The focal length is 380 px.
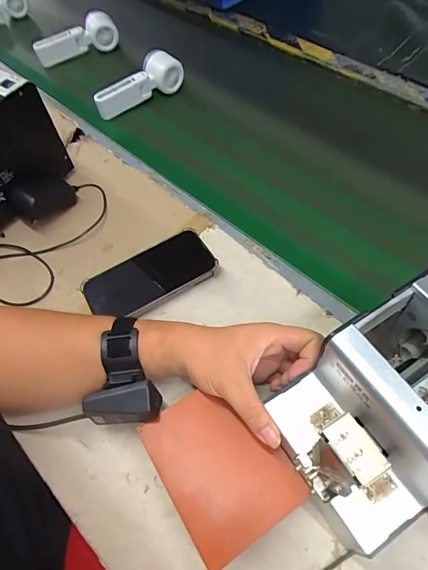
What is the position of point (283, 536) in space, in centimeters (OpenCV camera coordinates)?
(6.0, 21.9, 33.0)

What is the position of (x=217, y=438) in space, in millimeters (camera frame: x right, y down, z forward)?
(3, 139, 345)

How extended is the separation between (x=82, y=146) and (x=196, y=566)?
0.599 meters

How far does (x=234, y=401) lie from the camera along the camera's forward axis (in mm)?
315

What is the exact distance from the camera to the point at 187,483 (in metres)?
0.330

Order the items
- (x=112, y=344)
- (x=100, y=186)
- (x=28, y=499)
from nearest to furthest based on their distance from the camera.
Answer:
(x=112, y=344) < (x=28, y=499) < (x=100, y=186)

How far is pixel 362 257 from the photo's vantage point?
526mm

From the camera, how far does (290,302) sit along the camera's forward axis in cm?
44.7

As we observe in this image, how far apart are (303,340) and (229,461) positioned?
0.125 meters

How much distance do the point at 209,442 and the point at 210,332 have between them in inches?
3.91

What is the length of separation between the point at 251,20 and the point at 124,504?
974 millimetres

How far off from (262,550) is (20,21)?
1242 mm

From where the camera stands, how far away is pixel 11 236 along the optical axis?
564 millimetres

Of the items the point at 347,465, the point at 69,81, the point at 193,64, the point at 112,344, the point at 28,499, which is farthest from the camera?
the point at 193,64

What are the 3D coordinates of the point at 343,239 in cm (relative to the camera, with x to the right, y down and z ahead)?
(18.3, -6.4, 53.6)

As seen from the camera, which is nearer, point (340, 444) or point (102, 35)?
point (340, 444)

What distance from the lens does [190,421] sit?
352mm

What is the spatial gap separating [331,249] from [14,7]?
1058mm

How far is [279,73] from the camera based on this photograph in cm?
80.3

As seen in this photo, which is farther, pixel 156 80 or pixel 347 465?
pixel 156 80

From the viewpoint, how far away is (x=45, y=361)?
14.21 inches

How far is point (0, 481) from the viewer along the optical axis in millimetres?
427

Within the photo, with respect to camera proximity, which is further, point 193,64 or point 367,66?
point 193,64
